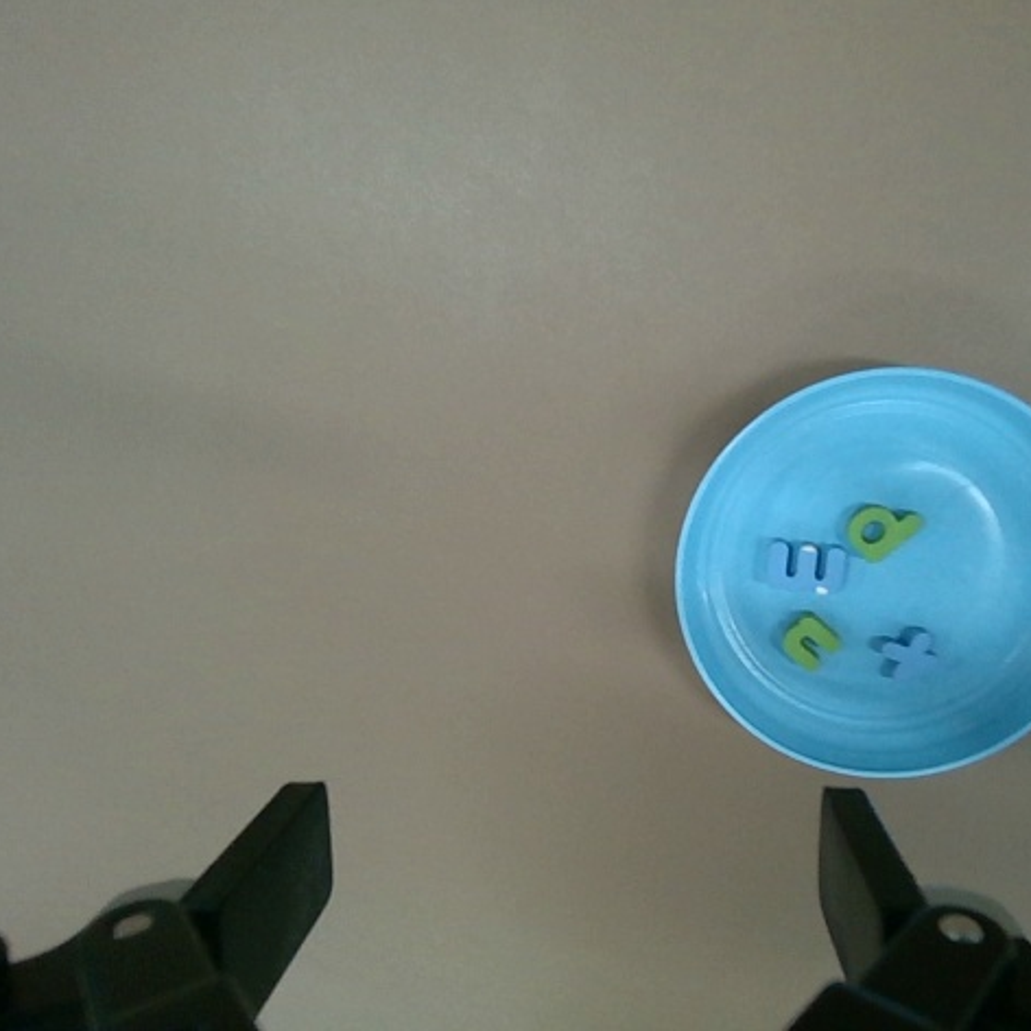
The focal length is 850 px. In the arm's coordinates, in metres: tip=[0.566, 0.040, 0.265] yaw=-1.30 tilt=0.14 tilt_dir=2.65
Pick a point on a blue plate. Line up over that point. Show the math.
Blue plate: at (898, 544)
Where the gripper would land: (657, 539)
Error right in the picture ≈ 0.118 m
Error up in the picture ≈ -0.001 m
Picture right, in the arm's axes = (cos(yaw), sin(yaw)) = (cos(-1.30), sin(-1.30)) = (0.267, -0.964)
Picture up, in the arm's axes = (-sin(yaw), cos(yaw)) = (0.964, 0.267)
Move = error right · picture right + error up · picture up = 0.118 · (0.267, -0.964) + (-0.001) · (0.964, 0.267) = (0.031, -0.114) m
Target = tip + move = (0.566, 0.040) + (0.031, -0.114) = (0.597, -0.074) m
Length of the move = √(0.031² + (-0.114)²) = 0.118 m
Lined up before moving (within 0.02 m)? 0.118 ≥ 0.02, so no
